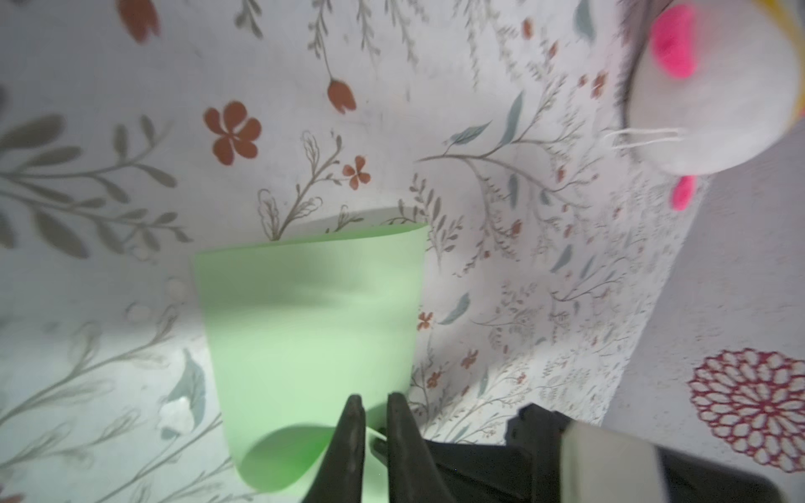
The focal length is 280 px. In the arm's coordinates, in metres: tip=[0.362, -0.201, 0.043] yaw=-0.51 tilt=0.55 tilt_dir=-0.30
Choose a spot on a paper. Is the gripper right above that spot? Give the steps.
Paper: pixel (311, 306)
Where the gripper would land: (327, 339)
Error right in the picture ~ -0.005 m
Error up in the picture ~ 0.018 m
Picture right, in the arm's axes = (cos(yaw), sin(yaw)) = (cos(-0.51), sin(-0.51)) = (0.873, -0.488)
Picture up, in the arm's axes = (-sin(yaw), cos(yaw)) = (0.488, 0.873)
Move = error right * picture right + error up * picture up = -0.005 * (0.873, -0.488) + 0.018 * (0.488, 0.873) = (0.004, 0.018) m
New position = tip + move = (0.362, -0.201) + (0.004, 0.018) = (0.366, -0.183) m
Distance to move = sqrt(0.004**2 + 0.018**2) = 0.018 m
Lined up (within 0.02 m)? 0.018 < 0.02, so yes
